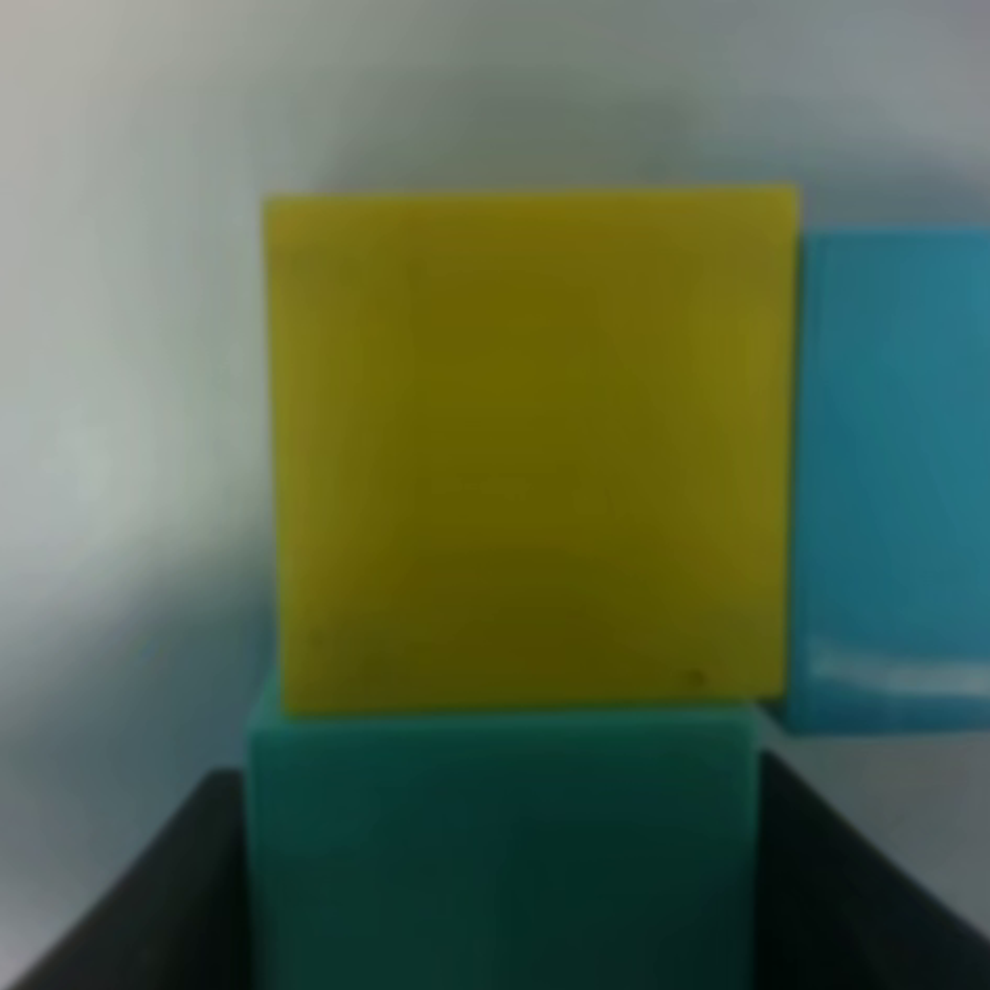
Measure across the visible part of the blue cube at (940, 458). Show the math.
Physical size ≈ 4.1 cm
Edge pixels: (940, 229), (940, 729)
Size in the image = 729 − 229 = 500 px
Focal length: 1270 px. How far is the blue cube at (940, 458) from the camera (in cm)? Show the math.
Distance = focal length × physical size ÷ size in the image = 1270 × 4.1 ÷ 500 = 10.4 cm
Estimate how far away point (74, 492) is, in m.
0.136
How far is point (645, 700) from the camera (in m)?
0.108
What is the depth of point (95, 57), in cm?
13.1
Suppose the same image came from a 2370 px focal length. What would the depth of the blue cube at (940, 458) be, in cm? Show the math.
Distance = focal length × physical size ÷ size in the image = 2370 × 4.1 ÷ 500 = 19.4 cm
